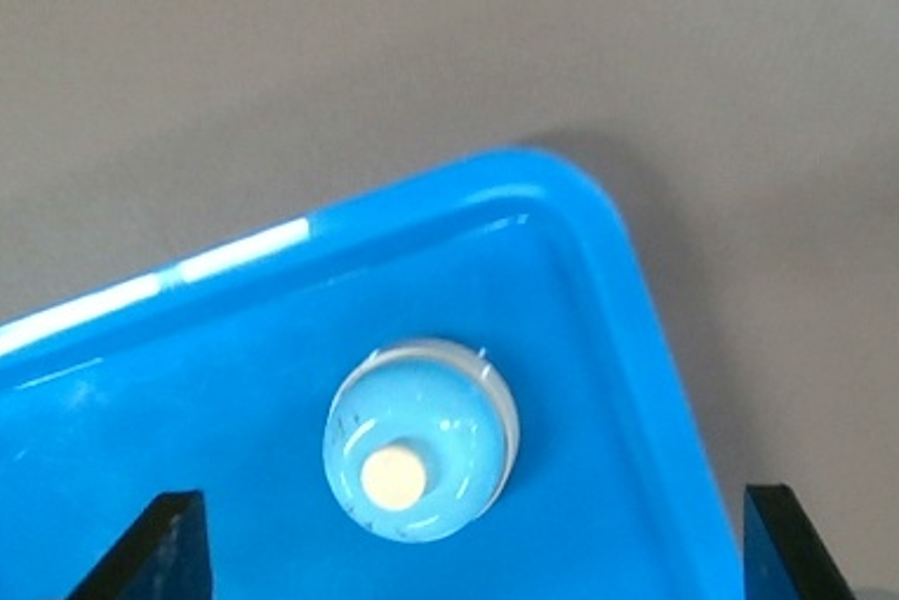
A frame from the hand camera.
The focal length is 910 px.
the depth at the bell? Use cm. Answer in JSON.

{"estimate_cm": 28.2}

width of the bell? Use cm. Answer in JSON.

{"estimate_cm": 6.2}

